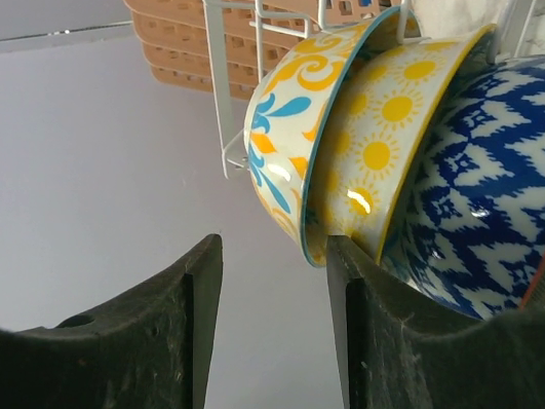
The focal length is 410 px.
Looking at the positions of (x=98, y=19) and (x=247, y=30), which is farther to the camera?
(x=98, y=19)

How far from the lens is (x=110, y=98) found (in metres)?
0.643

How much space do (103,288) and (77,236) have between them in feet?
0.289

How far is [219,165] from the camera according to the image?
670 mm

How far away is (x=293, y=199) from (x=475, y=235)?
64 millimetres

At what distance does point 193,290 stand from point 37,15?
0.621 metres

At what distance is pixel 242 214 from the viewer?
0.675 meters

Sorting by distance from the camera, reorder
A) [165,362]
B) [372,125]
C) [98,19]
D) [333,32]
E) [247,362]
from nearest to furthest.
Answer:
1. [165,362]
2. [372,125]
3. [333,32]
4. [98,19]
5. [247,362]

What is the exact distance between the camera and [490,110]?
120mm

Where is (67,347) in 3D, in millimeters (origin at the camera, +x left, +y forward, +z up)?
(23, 46, -16)

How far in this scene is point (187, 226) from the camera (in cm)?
66.1

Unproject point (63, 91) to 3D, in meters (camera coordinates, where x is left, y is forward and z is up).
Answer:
(0.324, 0.633, 0.174)

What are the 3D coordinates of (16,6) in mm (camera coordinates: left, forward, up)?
(333, 531, 258)

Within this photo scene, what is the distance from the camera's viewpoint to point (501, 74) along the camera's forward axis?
128 millimetres

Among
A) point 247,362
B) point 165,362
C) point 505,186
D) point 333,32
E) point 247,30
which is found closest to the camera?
point 165,362

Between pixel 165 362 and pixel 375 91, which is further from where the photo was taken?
pixel 375 91

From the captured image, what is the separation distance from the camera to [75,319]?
0.259 ft

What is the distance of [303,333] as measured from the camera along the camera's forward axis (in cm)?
68.8

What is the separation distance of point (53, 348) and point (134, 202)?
2.074 feet

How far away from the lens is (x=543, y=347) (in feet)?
0.106

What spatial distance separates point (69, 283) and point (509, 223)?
65.3 centimetres
